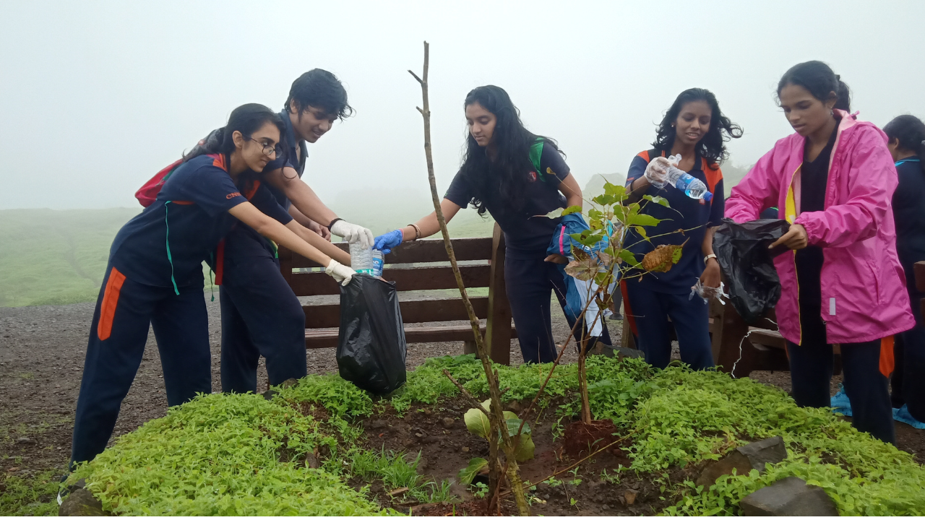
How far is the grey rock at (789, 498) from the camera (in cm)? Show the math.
Opposite edges: (739, 503), (835, 504)
Physical size ≈ 28.6 cm
Size in the image = √((835 − 739)² + (504 − 503)²) = 96 px
Focal length ≈ 550 px
Depth = focal length × physical size / size in the image = 550 × 28.6 / 96 = 163.9 cm
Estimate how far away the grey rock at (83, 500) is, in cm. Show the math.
Opposite edges: (58, 514), (109, 514)
Physical size ≈ 16.5 cm
Size in the image = 109 − 58 = 51 px
Depth = focal length × physical size / size in the image = 550 × 16.5 / 51 = 177.9 cm
